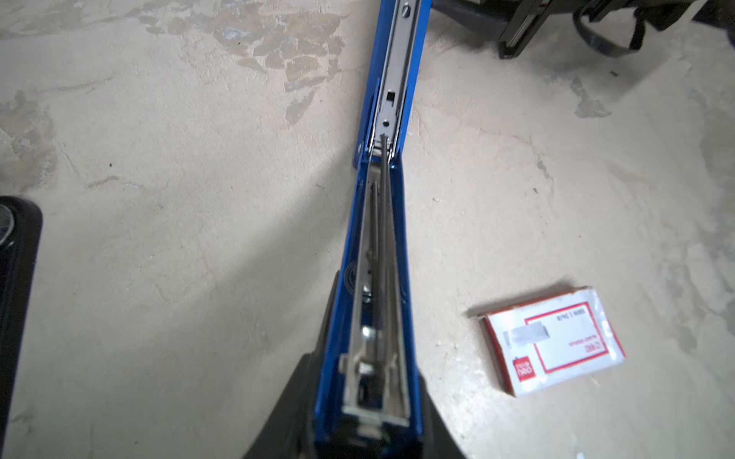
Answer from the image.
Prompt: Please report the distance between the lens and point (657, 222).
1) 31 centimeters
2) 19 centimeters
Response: 2

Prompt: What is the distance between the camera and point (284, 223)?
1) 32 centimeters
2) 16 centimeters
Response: 2

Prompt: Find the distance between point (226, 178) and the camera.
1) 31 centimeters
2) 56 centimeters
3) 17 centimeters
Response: 3

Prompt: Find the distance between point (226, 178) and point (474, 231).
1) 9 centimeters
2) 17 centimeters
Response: 2

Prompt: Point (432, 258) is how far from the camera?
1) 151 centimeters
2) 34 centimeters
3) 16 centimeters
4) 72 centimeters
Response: 3

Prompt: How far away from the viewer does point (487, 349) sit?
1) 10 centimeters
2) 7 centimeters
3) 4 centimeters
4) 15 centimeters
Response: 4

